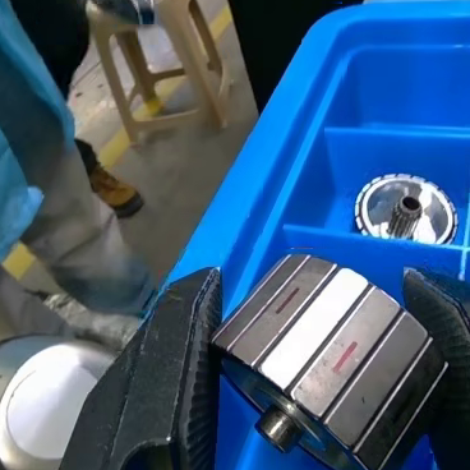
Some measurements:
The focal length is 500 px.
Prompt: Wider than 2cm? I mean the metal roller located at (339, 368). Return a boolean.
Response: true

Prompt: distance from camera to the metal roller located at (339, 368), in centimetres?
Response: 7

